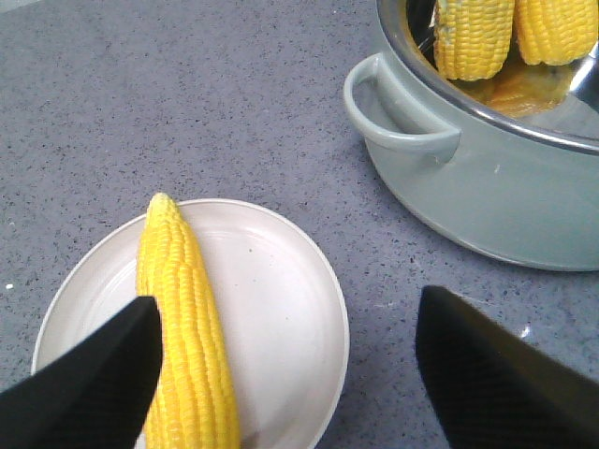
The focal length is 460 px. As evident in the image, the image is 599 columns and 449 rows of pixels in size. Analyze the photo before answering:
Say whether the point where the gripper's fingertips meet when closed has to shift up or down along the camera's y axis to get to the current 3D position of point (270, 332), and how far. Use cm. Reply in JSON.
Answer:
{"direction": "down", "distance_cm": 5.4}

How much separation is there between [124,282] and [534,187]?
261 mm

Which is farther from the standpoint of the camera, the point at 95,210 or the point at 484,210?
the point at 95,210

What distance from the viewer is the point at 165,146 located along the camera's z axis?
1.332 feet

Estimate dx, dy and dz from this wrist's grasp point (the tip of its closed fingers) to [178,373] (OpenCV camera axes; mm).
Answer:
(-60, 61, 128)

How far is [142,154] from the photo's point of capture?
40.3 centimetres

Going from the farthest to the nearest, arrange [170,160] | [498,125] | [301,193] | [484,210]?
[170,160]
[301,193]
[484,210]
[498,125]

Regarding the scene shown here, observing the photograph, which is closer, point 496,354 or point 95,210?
point 496,354

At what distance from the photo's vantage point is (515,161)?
227 millimetres

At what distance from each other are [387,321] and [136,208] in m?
0.212

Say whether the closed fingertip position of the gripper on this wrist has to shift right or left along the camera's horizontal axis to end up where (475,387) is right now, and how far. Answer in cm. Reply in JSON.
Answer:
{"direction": "right", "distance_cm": 3.6}

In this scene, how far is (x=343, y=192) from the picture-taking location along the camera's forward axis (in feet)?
1.192

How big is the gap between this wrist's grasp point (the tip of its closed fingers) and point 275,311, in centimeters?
19.2

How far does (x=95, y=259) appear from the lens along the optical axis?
322 millimetres

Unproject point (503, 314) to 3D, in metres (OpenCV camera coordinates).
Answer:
(0.137, 0.072, 0.302)

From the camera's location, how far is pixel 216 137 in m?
0.407

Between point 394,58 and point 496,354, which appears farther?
point 394,58

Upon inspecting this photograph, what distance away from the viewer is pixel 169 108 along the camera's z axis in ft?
1.413

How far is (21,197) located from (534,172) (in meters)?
0.380

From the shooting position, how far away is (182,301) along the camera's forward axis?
0.271 metres

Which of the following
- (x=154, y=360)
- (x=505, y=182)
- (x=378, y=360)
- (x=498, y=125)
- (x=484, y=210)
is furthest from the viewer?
(x=378, y=360)

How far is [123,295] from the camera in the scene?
0.318m

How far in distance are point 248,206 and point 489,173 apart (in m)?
0.161

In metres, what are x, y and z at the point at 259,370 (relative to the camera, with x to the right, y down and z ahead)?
(-0.019, 0.104, 0.289)

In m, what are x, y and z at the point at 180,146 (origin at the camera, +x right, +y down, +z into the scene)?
(-0.096, -0.050, 0.404)

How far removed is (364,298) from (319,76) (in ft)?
0.728

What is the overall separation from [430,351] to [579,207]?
0.546 ft
